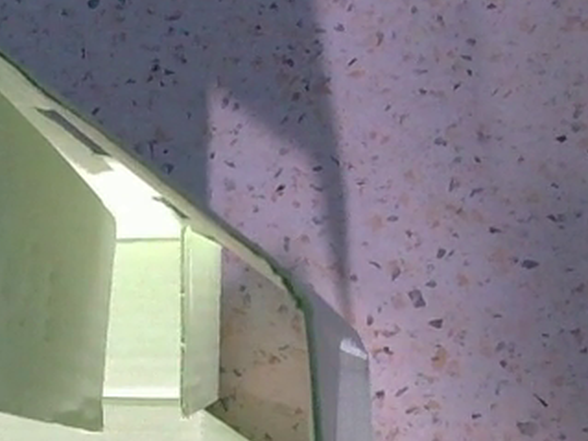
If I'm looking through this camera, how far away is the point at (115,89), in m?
0.203
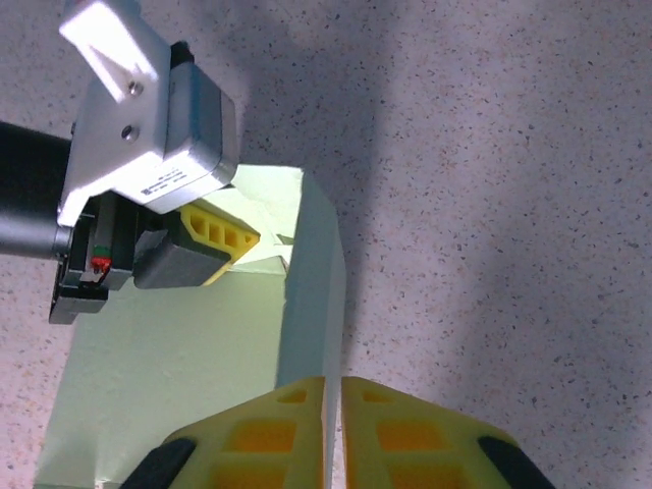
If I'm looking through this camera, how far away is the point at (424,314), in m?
0.273
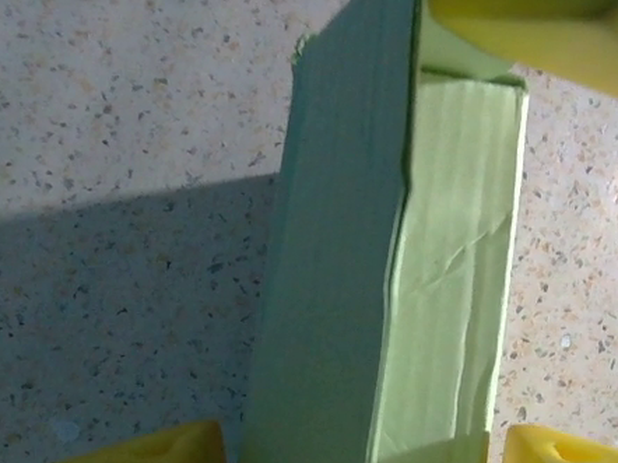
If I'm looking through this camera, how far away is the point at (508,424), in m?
0.184
